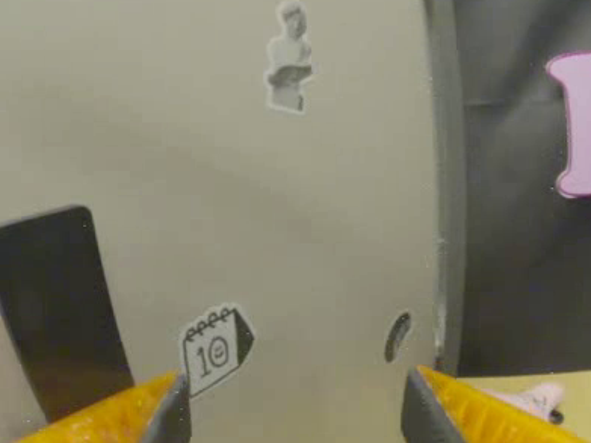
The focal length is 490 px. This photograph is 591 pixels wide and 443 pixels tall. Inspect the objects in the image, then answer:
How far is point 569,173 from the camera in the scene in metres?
0.931

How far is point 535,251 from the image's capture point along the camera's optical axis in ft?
3.291

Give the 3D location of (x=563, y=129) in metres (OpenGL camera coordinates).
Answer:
(0.560, 0.214, -0.911)

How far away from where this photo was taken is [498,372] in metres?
1.108

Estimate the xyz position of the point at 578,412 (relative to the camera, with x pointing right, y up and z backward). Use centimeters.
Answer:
(54.0, -42.0, -76.8)

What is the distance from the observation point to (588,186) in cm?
92.1

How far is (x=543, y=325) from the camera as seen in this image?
103.8 cm

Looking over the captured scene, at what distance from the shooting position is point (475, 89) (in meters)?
0.957

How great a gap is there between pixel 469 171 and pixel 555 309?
0.421 metres

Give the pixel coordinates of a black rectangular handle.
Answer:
(56, 312)

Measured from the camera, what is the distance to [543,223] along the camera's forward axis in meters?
0.981

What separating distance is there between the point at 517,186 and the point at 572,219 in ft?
0.495

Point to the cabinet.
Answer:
(431, 142)

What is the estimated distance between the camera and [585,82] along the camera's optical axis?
2.830ft
